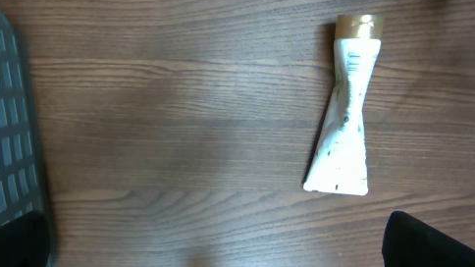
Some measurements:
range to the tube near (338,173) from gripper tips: 0.318 metres.
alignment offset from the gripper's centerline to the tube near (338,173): 0.149 metres right, then 0.152 metres down.
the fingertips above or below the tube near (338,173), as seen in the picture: Below.
